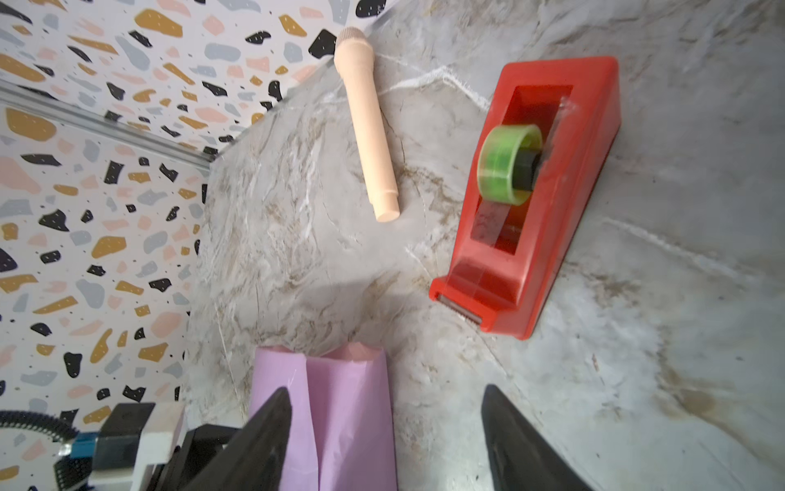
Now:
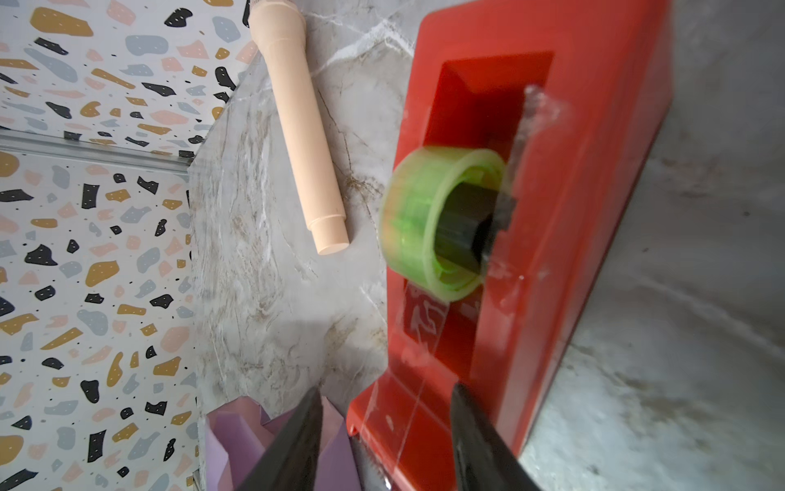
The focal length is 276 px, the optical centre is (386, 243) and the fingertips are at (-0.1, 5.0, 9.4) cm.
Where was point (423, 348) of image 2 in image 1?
[485, 244]
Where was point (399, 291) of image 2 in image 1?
[474, 210]
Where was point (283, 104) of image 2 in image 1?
[358, 110]
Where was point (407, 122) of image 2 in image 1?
[491, 113]
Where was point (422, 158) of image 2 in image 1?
[503, 128]
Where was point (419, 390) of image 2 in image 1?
[478, 279]
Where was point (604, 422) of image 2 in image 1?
[584, 304]
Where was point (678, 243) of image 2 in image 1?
[624, 197]
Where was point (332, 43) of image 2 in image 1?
[396, 76]
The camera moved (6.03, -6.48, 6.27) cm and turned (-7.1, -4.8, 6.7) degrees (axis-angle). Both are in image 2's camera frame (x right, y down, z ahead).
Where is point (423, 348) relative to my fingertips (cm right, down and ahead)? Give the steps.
Same point in image 1: (485, 244)
Lens distortion: small
Without the rotation = (485, 244) rotated by (7.1, 4.8, -6.7) degrees = (510, 196)
Parallax in y = 196 - 348 = -152 px
Pixels from centre = 196 - 243 = -47 px
Depth = (focal length · move down - pixels from centre · move ahead) / parallax = (276 · (-6.48) - (-47) · 6.27) / (-152) = (-1788.48 - (-294.69)) / (-152) = -1493.79 / (-152) = 9.8 cm
Right of the camera ≈ 1.3 cm
Down from the camera ≈ 3.5 cm
From the fingertips = (right, down, depth) - fingertips = (1.3, 3.5, 9.8) - (-0.1, 5.0, 9.4) = (1.4, -1.5, 0.4) cm
Between the fingers? maybe
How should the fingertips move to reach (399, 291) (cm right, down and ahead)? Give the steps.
Same point in image 1: (474, 210)
Lens distortion: small
Without the rotation = (474, 210) rotated by (7.1, 4.8, -6.7) degrees = (496, 161)
Parallax in y = 161 - 291 = -130 px
Pixels from centre = 161 - 243 = -82 px
Depth = (focal length · move down - pixels from centre · move ahead) / parallax = (276 · (-6.48) - (-82) · 6.27) / (-130) = (-1788.48 - (-514.14)) / (-130) = -1274.34 / (-130) = 9.8 cm
Right of the camera = (x - centre x) · depth / focal length = (399 - 386) · 9.8 / 276 = 0.5 cm
Down from the camera = (y - centre y) · depth / focal length = (291 - 243) · 9.8 / 276 = 1.7 cm
From the fingertips = (right, down, depth) - fingertips = (0.5, 1.7, 9.8) - (-0.1, 5.0, 9.4) = (0.6, -3.3, 0.4) cm
Between the fingers? no
